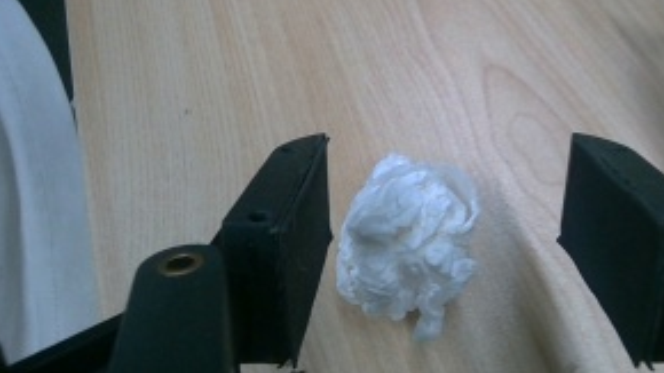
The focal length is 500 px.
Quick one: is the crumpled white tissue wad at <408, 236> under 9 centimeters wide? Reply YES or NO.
YES
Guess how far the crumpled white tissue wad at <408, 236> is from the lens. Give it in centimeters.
12.2 centimeters
